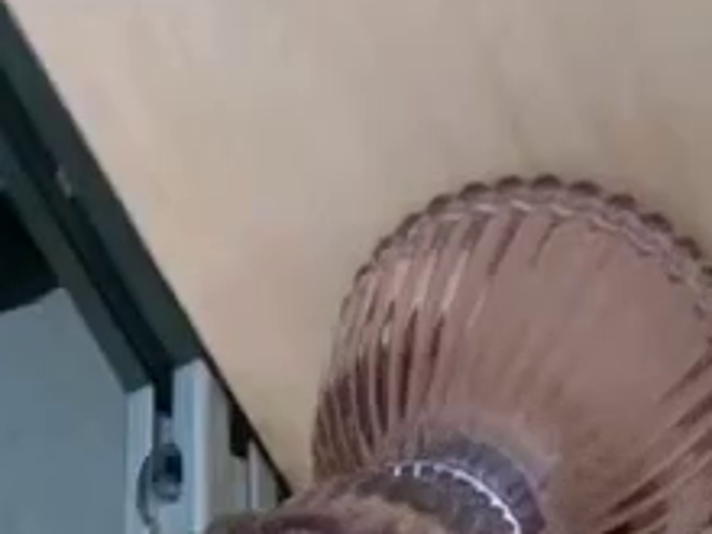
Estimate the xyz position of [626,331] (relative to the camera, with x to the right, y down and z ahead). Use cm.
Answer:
(3.6, 0.9, 13.7)

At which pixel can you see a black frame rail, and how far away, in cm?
(92, 231), 18.1 cm

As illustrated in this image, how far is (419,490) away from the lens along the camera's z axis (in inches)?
4.44

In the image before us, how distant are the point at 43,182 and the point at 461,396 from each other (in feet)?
0.28

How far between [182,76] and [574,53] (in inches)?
2.36

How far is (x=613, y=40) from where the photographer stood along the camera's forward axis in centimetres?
14.7

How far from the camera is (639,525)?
0.439 feet

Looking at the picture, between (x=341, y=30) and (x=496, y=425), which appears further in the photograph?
(x=341, y=30)

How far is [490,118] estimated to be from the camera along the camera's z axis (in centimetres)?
15.5

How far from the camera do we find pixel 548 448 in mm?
129

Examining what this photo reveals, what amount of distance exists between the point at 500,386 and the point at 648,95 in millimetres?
48

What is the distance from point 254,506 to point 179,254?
44 millimetres

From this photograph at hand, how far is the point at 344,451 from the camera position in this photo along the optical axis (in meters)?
0.14

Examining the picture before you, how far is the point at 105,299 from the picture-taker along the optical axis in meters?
0.18

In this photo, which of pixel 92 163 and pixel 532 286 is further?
pixel 92 163

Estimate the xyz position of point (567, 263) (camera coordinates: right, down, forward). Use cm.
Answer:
(2.9, 0.0, 14.0)

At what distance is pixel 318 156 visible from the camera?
0.17 meters
